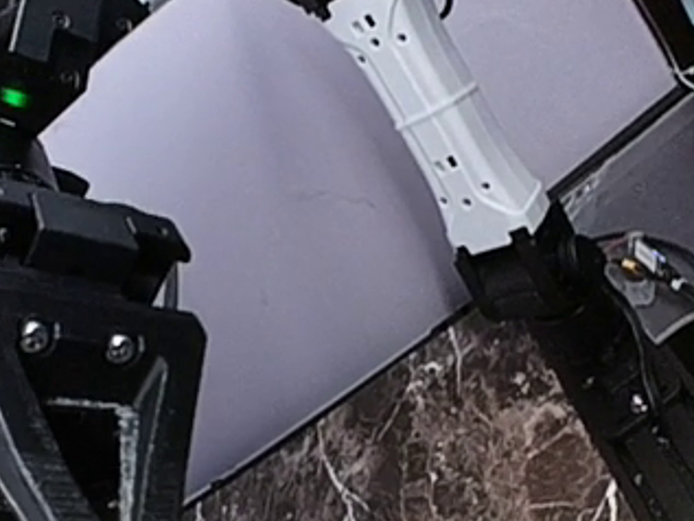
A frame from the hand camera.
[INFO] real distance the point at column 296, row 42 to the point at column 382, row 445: 37.3 cm
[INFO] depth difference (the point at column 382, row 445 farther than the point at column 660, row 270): 11.1 cm
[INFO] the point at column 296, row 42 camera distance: 65.5 cm
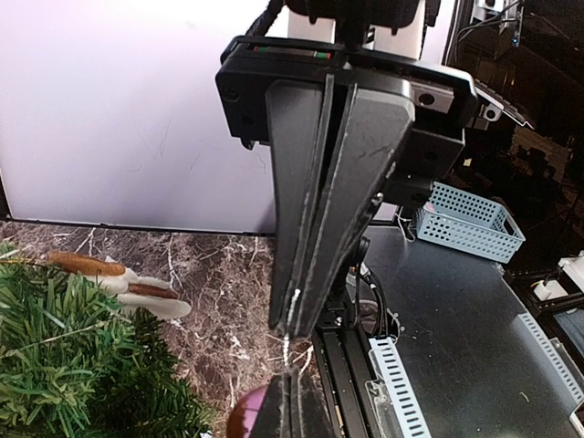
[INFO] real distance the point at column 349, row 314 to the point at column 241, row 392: 21.1 cm
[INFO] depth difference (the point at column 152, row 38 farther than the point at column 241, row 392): 11.7 cm
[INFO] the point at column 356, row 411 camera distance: 33.9 cm
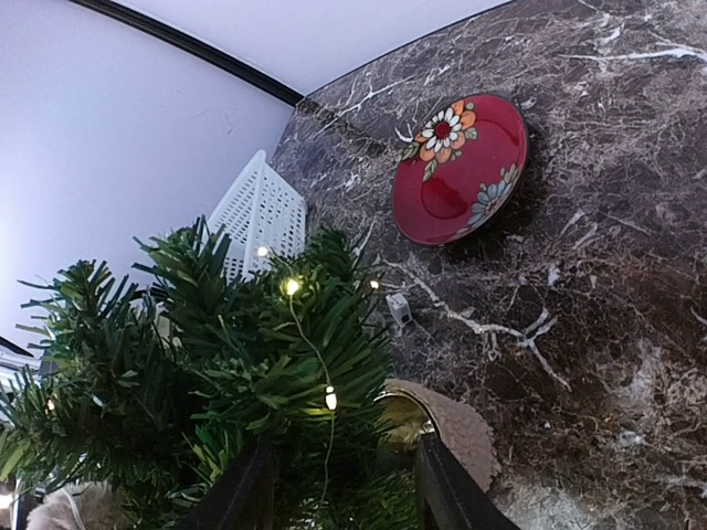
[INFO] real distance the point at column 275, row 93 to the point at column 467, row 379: 82.7 cm
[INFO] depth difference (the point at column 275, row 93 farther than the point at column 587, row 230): 64.1 cm
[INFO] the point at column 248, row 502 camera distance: 7.0 cm
